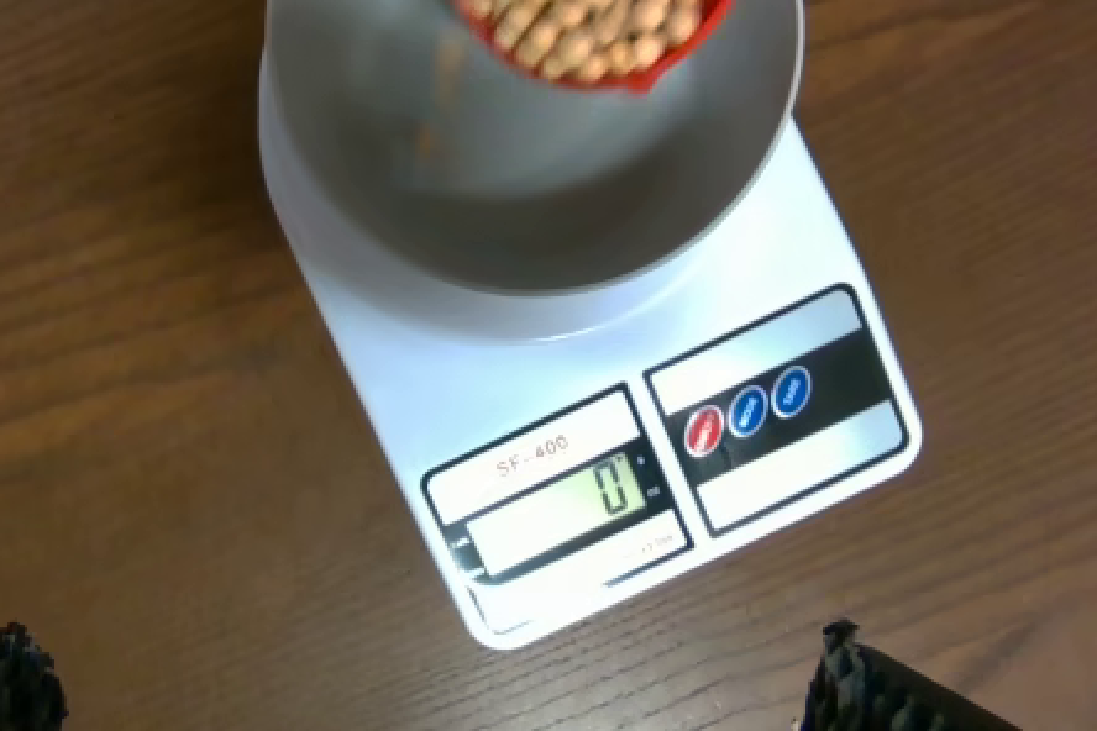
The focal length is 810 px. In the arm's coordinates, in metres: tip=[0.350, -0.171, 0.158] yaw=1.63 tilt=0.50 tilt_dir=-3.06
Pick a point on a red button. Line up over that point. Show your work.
Red button: pixel (702, 438)
Going straight down, the gripper lands at: (436, 542)
Offset right in the picture ≈ 0.080 m
Offset up in the picture ≈ 0.032 m
Picture right, in the arm's axes = (cos(yaw), sin(yaw)) = (cos(1.63), sin(1.63)) = (-0.059, 0.998)
Picture up, in the arm's axes = (-sin(yaw), cos(yaw)) = (-0.998, -0.059)
Move = offset right × picture right + offset up × picture up = 0.080 × (-0.059, 0.998) + 0.032 × (-0.998, -0.059) = (-0.037, 0.078) m
New position = tip + move = (0.350, -0.171) + (-0.037, 0.078) = (0.313, -0.093) m
Length of the move = √((-0.037)² + 0.078²) = 0.086 m
Already lined up (within 0.02 m)? 0.086 ≥ 0.02, so no
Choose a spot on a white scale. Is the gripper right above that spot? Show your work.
White scale: pixel (631, 421)
Going straight down, the gripper lands at: (436, 542)
Offset right in the picture ≈ 0.058 m
Offset up in the picture ≈ 0.038 m
Picture right, in the arm's axes = (cos(yaw), sin(yaw)) = (cos(1.63), sin(1.63)) = (-0.059, 0.998)
Picture up, in the arm's axes = (-sin(yaw), cos(yaw)) = (-0.998, -0.059)
Move = offset right × picture right + offset up × picture up = 0.058 × (-0.059, 0.998) + 0.038 × (-0.998, -0.059) = (-0.041, 0.056) m
New position = tip + move = (0.350, -0.171) + (-0.041, 0.056) = (0.309, -0.115) m
Length of the move = √((-0.041)² + 0.056²) = 0.069 m
Lined up (within 0.02 m)? 0.069 ≥ 0.02, so no
